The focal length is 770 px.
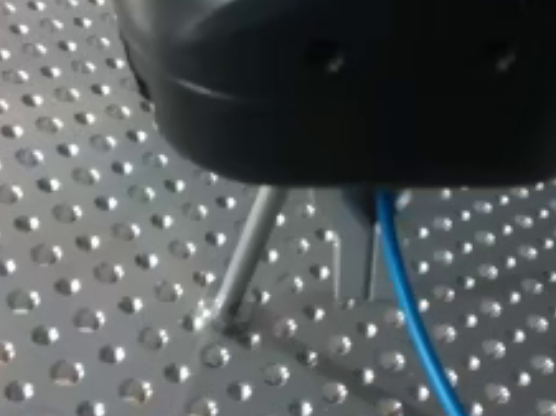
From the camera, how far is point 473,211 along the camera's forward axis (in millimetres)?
337

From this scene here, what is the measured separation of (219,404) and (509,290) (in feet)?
0.45

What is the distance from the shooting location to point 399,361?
26.7 cm

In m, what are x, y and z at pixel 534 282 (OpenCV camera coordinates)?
(0.107, 0.031, 0.317)

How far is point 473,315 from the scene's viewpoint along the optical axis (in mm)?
292

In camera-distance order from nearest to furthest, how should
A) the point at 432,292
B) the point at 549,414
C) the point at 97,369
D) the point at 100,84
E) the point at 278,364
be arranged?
the point at 97,369 → the point at 278,364 → the point at 549,414 → the point at 432,292 → the point at 100,84

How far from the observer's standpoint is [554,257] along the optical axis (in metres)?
0.33

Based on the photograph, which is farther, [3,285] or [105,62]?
[105,62]

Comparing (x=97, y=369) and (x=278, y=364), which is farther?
(x=278, y=364)

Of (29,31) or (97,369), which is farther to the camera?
(29,31)

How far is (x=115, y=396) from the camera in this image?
225mm

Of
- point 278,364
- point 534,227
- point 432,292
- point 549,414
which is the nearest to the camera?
point 278,364

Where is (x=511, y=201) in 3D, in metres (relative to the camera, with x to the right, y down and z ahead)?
(0.107, -0.003, 0.350)

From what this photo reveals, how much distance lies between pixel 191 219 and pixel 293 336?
0.06 m

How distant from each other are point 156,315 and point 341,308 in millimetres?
68

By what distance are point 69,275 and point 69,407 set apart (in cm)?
4.8

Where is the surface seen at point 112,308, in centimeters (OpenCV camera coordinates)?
(-5.2, 3.2, 24.6)

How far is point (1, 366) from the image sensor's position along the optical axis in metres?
0.22

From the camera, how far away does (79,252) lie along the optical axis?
258 mm

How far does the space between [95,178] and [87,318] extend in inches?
2.46

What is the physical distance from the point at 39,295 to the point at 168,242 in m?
0.05

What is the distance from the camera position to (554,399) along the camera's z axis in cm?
27.4

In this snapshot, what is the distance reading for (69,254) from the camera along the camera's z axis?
0.26 m
